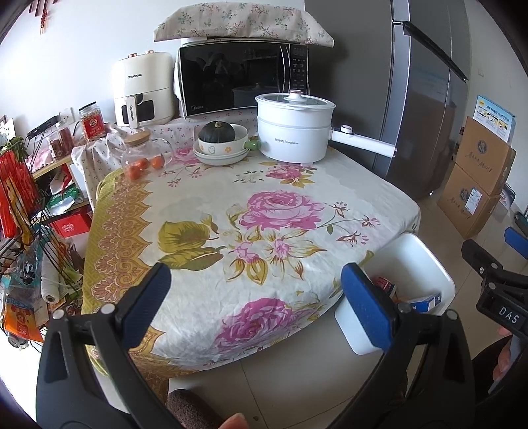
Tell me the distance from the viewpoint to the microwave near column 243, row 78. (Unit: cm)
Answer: About 57 cm.
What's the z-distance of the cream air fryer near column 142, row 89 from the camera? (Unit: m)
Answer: 0.53 m or so.
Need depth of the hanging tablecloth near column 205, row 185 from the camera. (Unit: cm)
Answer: Estimated at 49 cm.
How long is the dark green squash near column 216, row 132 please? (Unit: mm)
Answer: 101 mm end to end.
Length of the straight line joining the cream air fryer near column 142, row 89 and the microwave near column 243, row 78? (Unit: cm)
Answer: Roughly 35 cm in a straight line.
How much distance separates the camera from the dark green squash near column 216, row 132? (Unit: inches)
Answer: Close to 21 in.
